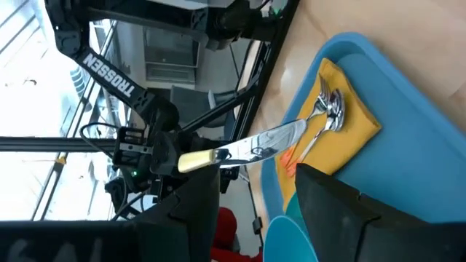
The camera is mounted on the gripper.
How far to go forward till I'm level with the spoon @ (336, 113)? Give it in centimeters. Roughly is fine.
17

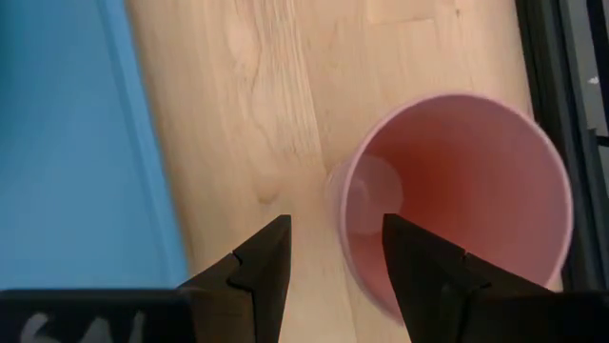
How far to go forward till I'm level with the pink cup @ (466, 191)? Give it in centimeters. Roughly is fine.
4

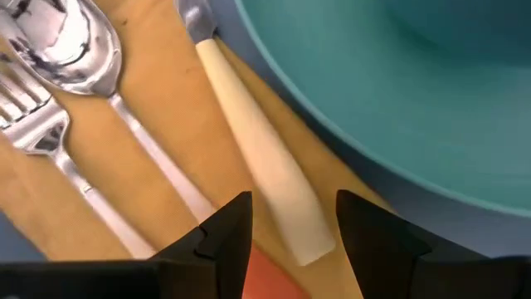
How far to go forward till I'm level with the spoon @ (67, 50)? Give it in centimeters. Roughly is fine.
3

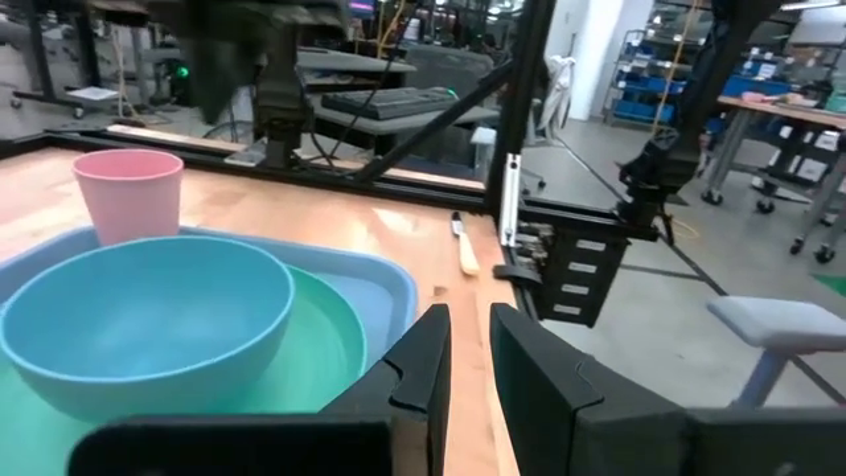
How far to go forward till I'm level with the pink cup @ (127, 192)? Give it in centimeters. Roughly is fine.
25

